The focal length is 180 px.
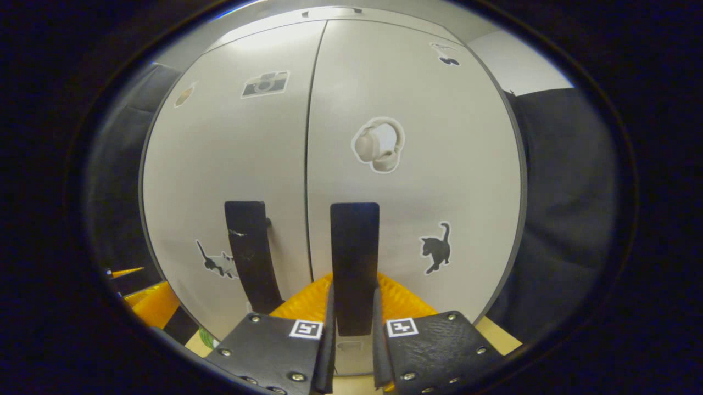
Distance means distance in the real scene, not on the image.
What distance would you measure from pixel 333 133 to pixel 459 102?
14.2cm

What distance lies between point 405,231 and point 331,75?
17.1 cm

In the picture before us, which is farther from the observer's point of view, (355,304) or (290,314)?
(355,304)

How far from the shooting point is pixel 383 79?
125 millimetres

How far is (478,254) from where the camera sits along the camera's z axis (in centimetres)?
14.6

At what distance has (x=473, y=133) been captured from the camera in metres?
0.136

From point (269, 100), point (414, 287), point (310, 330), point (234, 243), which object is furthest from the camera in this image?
point (414, 287)

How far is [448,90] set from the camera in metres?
0.131

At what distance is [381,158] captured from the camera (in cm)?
13.0

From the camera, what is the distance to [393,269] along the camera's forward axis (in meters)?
0.139

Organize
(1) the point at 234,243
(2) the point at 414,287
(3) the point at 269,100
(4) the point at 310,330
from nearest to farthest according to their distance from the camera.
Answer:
1. (4) the point at 310,330
2. (1) the point at 234,243
3. (3) the point at 269,100
4. (2) the point at 414,287

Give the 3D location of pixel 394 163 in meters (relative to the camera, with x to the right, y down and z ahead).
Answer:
(0.032, -0.034, 0.131)

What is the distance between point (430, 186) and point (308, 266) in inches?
4.92

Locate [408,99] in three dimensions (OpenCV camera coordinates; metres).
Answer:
(0.051, -0.105, 0.128)

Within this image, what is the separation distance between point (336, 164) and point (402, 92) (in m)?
0.101

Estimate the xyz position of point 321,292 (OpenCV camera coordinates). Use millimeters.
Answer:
(-21, 71, 104)

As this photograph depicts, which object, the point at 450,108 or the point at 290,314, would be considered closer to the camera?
the point at 290,314

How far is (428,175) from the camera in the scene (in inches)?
5.29

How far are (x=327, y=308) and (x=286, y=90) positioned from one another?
192mm

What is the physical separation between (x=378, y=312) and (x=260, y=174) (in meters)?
0.137

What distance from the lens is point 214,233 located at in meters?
0.123

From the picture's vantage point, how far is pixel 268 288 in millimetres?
99

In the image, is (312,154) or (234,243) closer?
(234,243)
